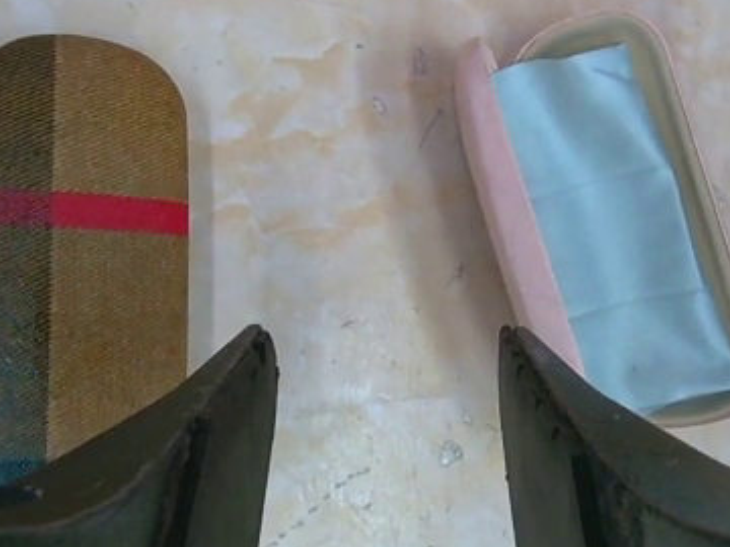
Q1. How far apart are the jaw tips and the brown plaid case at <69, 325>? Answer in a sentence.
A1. The Euclidean distance from the gripper fingertips to the brown plaid case at <69, 325> is 3.9 in.

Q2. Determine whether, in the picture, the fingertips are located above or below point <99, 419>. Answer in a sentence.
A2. In the picture, the fingertips are above point <99, 419>.

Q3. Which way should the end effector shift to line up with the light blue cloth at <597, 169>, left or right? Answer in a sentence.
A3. Compared with the jaws, the light blue cloth at <597, 169> is off to the right.

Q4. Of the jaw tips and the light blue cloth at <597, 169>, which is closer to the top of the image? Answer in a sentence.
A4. The light blue cloth at <597, 169> is nearer the top of the image than the jaw tips.

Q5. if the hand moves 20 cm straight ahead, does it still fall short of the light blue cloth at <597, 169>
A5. nope

